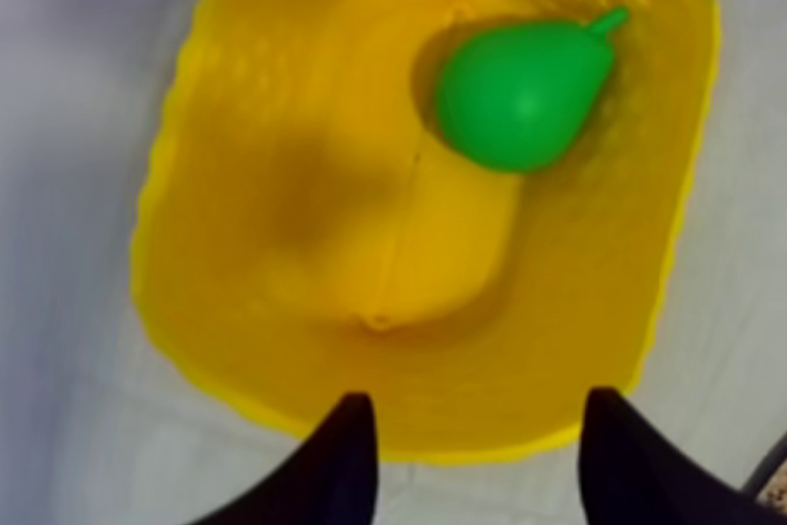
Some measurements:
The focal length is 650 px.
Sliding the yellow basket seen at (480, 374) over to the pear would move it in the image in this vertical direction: up.
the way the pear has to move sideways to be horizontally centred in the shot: left.
